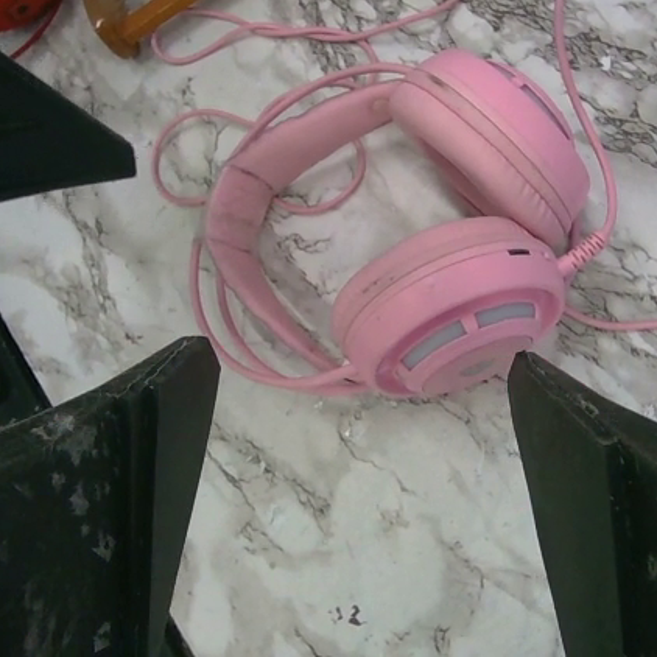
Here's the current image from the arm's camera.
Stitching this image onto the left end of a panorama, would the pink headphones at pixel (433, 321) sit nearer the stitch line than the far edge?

yes

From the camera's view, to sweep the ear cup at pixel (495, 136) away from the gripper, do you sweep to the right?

yes

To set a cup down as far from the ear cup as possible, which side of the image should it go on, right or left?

left

